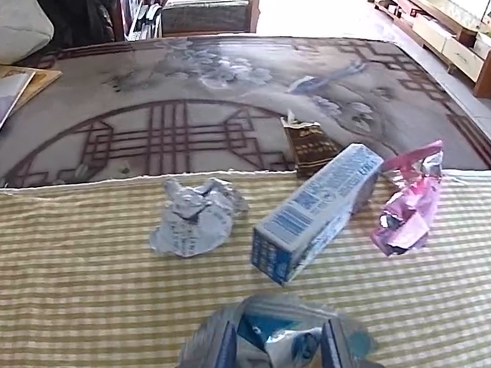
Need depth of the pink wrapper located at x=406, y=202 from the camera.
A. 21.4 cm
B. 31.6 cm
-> B.
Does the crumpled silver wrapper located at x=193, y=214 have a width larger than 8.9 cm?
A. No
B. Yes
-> A.
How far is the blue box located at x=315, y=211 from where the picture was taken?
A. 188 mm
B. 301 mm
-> B.
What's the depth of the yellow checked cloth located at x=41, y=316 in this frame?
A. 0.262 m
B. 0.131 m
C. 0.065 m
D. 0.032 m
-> A.
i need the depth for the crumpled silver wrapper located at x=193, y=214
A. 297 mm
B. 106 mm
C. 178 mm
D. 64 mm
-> A.
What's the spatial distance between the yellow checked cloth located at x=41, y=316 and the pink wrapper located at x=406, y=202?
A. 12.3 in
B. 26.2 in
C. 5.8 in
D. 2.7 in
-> A.
